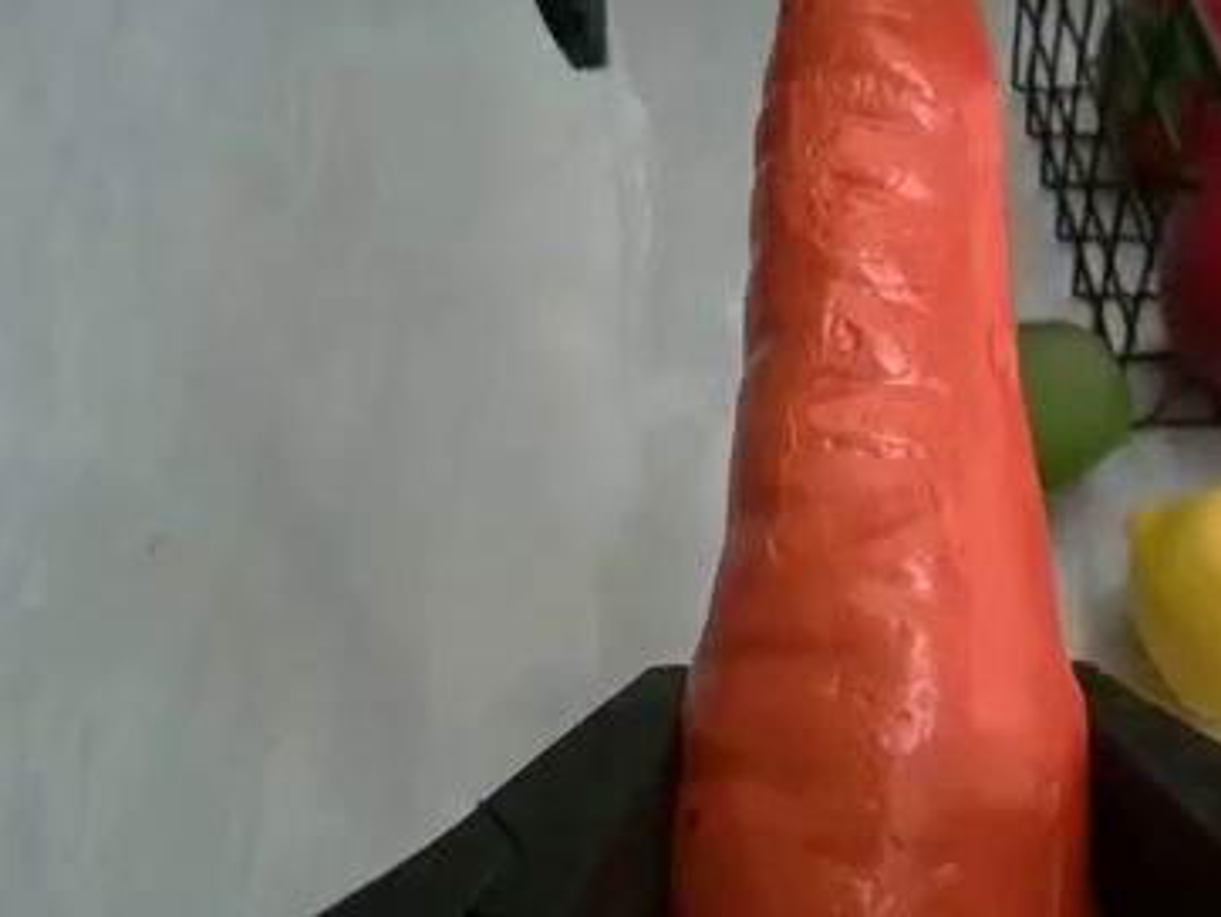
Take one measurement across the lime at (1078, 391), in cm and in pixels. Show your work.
Real size ≈ 3.9 cm
Edges: (1065, 320), (1092, 466)
Apparent size = √((1092 − 1065)² + (466 − 320)²) = 148 px
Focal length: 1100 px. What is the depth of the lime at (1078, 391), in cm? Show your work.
Distance from the camera = focal length × real size / apparent size = 1100 × 3.9 / 148 = 29.0 cm
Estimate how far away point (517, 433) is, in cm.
31.1
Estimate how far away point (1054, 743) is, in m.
0.09
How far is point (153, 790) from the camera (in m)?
0.25
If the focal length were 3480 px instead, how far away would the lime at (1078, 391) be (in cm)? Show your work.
Distance from the camera = focal length × real size / apparent size = 3480 × 3.9 / 148 = 91.7 cm
